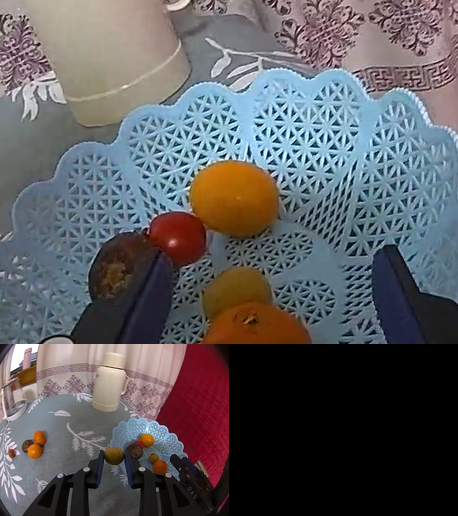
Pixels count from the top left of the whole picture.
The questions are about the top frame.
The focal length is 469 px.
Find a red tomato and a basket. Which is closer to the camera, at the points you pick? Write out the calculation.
Red tomato: at (178, 237), depth ≈ 21.4 cm
Basket: at (315, 122), depth ≈ 23.8 cm
Comparison: 21.4 < 23.8
Answer: red tomato
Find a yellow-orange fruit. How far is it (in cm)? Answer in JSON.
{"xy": [235, 196], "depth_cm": 21.7}
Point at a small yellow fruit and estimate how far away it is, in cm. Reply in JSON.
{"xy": [235, 290], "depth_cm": 17.4}
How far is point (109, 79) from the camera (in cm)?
38.0
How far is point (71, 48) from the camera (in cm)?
36.7
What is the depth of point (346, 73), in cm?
22.2
